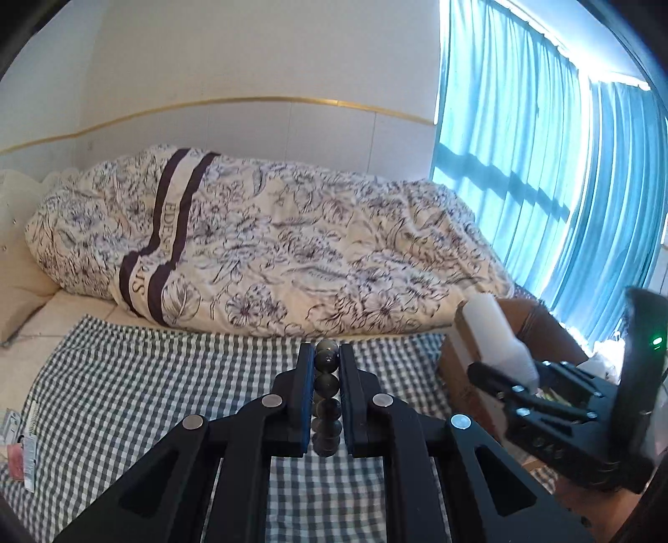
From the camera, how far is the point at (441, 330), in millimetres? 535
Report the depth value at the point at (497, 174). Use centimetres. 123.0
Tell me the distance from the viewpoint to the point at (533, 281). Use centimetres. 168.8
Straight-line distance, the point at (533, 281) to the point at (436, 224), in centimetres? 181.8
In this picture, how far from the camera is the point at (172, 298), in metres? 0.453
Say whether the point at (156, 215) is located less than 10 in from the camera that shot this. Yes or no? No
